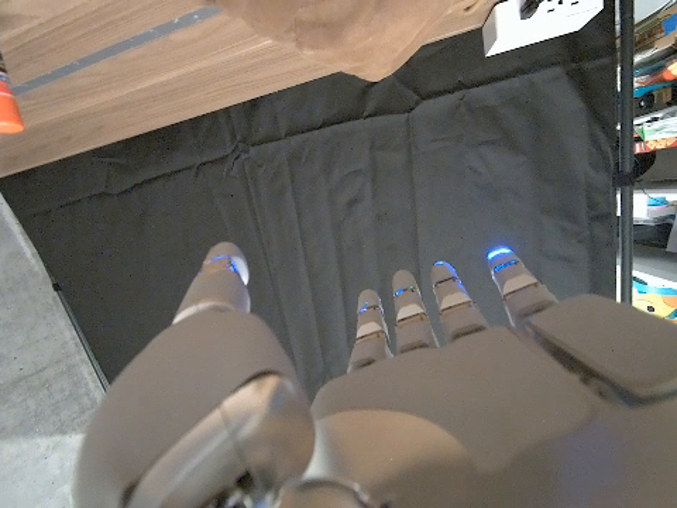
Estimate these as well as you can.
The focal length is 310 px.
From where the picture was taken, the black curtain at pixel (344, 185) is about 29 inches away.
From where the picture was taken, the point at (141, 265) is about 36 inches away.
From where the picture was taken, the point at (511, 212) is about 27 inches away.
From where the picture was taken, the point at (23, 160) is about 27 inches away.
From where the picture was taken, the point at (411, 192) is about 28 inches away.
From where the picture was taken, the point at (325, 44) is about 10 inches away.
